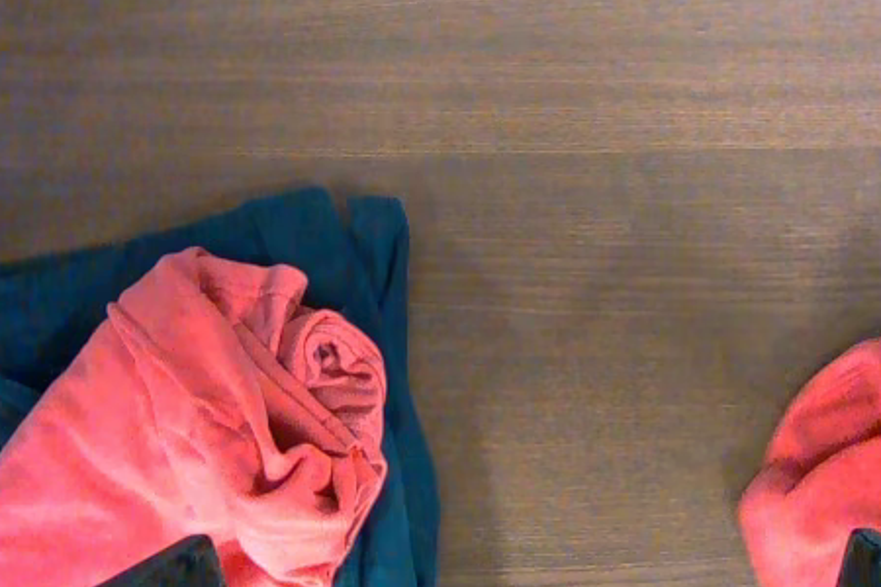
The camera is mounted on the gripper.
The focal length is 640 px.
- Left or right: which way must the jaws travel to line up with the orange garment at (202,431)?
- left
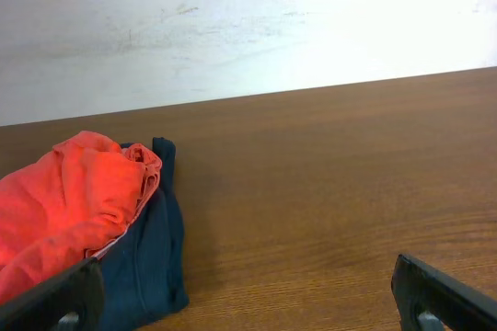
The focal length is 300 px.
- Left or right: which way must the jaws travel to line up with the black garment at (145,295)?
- left
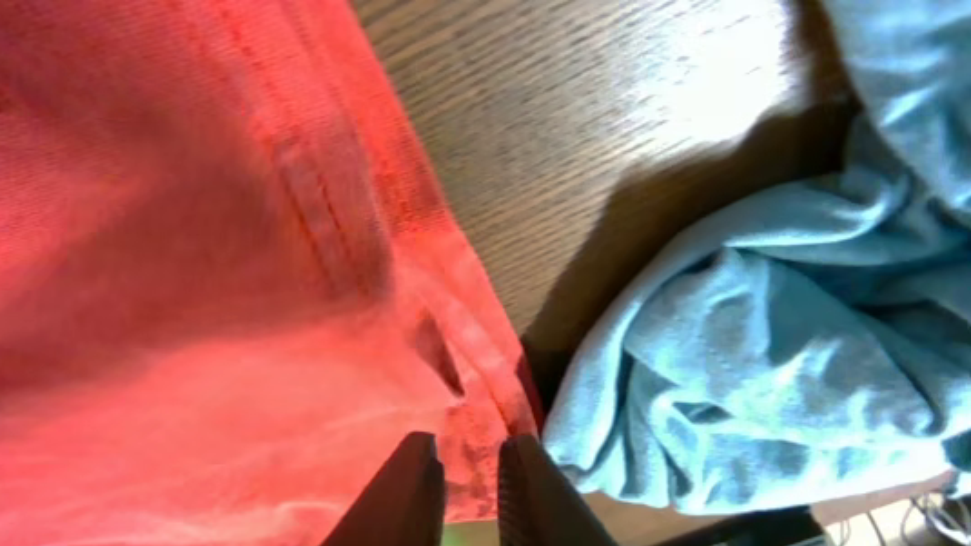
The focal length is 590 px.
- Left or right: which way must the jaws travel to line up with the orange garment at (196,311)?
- left
